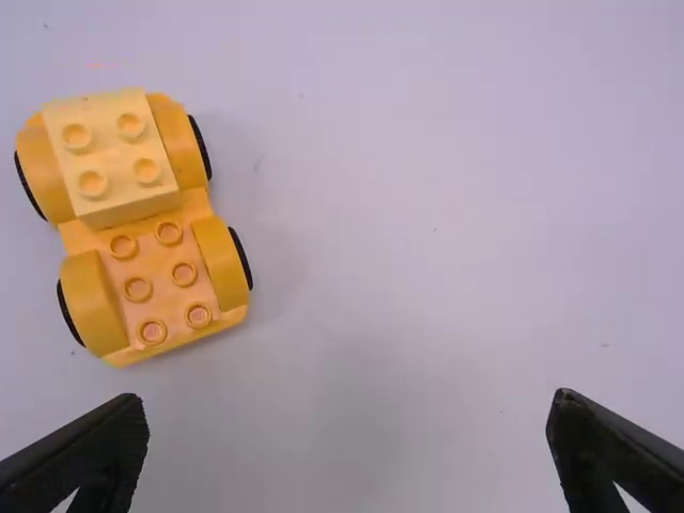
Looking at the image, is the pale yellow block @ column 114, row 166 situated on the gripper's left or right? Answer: left
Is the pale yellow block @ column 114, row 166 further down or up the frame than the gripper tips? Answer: up
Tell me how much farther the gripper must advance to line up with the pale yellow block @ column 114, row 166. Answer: 6 cm
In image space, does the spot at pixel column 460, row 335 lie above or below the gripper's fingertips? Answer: above
